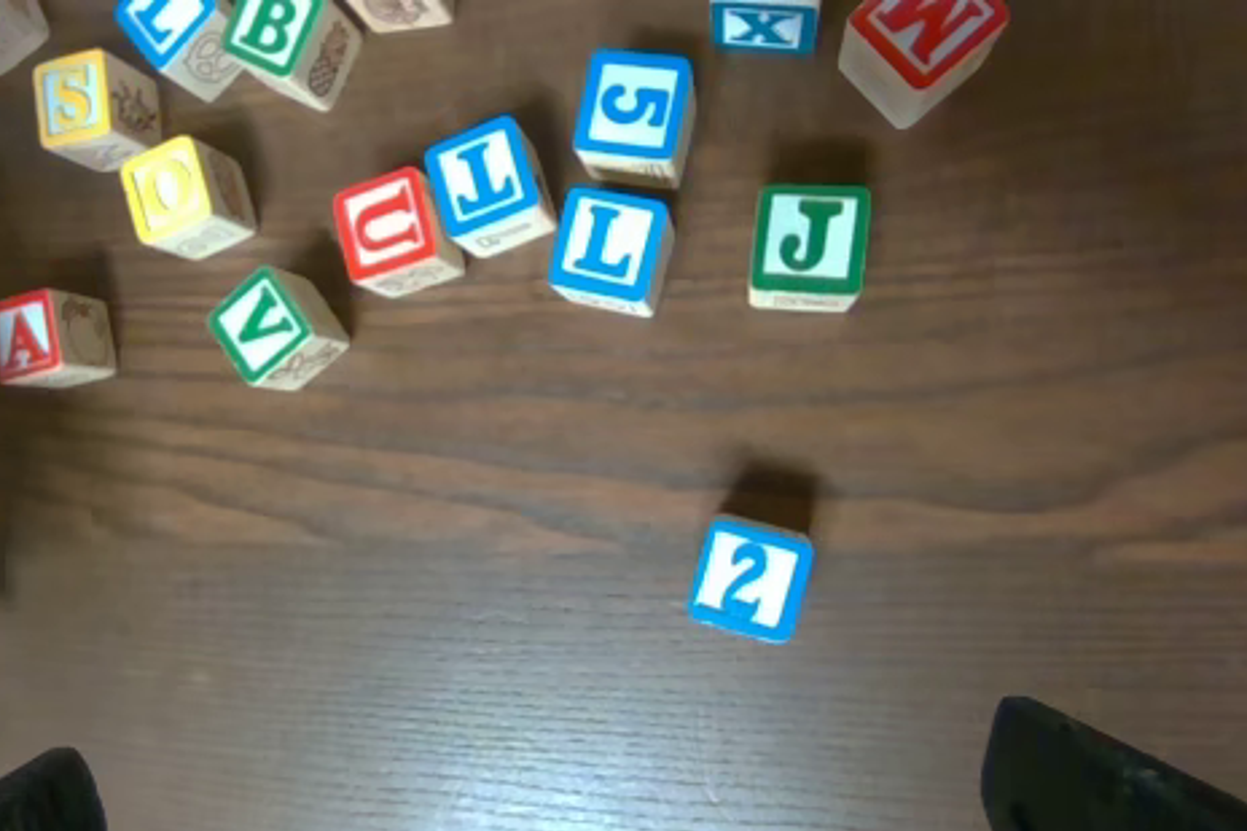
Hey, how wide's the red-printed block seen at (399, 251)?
1.3 inches.
